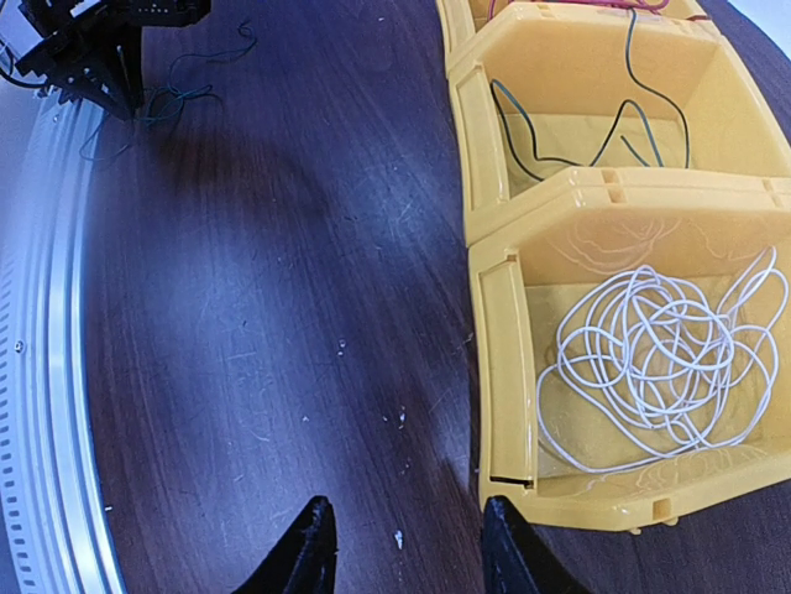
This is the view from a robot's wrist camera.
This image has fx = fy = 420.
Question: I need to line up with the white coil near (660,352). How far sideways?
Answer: right: 13cm

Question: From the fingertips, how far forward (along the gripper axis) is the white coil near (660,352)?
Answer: 10cm

